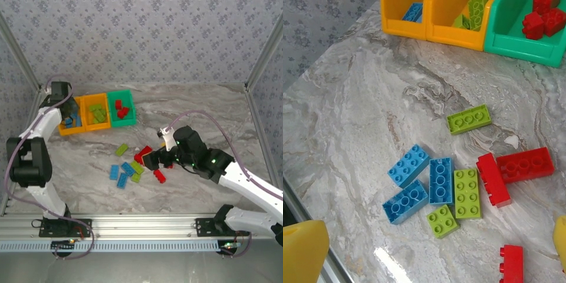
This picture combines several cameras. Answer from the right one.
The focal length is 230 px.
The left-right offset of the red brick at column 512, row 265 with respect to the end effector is 76 millimetres right.
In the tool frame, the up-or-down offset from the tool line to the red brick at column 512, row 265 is 147 millimetres down.
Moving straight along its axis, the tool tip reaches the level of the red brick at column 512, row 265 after 91 millimetres.
